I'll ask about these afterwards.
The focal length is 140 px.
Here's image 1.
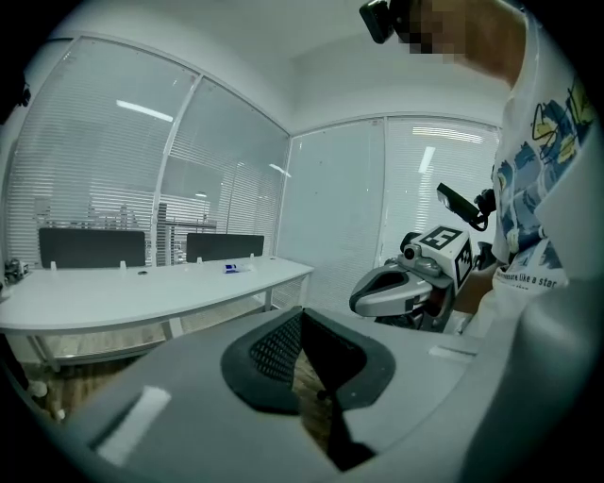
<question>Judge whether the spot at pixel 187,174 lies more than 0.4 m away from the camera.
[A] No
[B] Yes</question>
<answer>[B]</answer>
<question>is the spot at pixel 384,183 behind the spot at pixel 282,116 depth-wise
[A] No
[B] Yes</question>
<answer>[A]</answer>
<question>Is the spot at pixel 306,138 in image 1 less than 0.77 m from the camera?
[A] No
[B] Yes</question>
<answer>[A]</answer>
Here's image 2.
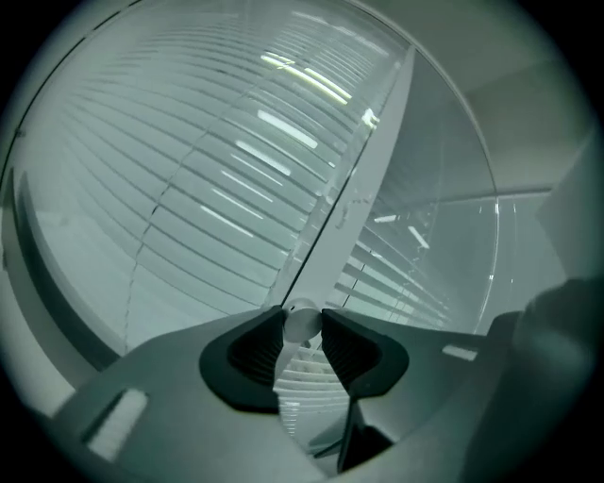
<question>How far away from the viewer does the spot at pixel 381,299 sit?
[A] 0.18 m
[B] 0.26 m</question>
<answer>[A]</answer>
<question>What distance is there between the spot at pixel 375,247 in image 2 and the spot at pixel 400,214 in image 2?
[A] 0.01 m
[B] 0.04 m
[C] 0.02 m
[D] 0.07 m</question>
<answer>[D]</answer>
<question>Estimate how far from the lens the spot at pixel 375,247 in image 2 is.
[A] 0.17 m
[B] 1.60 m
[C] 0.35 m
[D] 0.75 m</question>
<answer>[A]</answer>
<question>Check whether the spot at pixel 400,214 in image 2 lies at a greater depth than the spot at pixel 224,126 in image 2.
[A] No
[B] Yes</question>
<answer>[B]</answer>
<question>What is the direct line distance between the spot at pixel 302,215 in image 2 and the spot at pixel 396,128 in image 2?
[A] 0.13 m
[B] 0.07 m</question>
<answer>[A]</answer>
